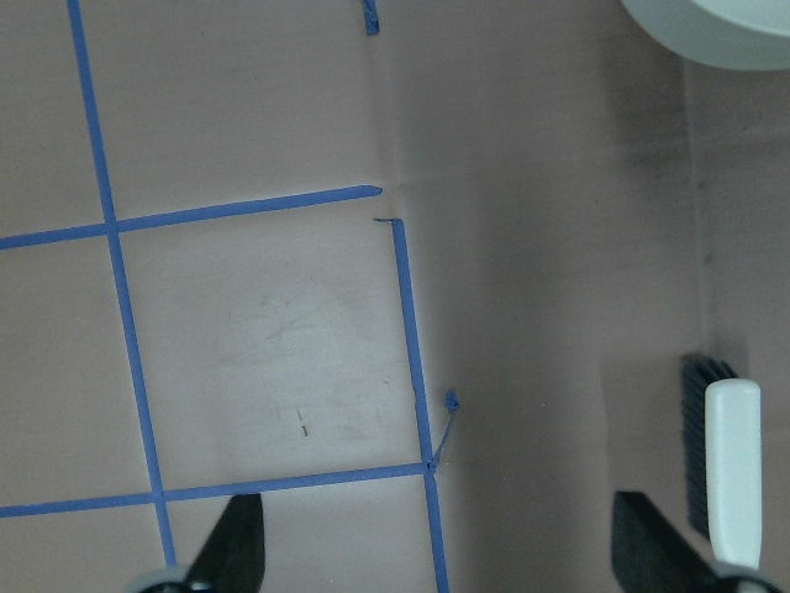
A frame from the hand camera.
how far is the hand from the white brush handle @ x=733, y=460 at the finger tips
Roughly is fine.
358mm.
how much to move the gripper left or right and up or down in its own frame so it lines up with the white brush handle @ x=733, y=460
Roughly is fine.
Right 234mm; down 91mm.
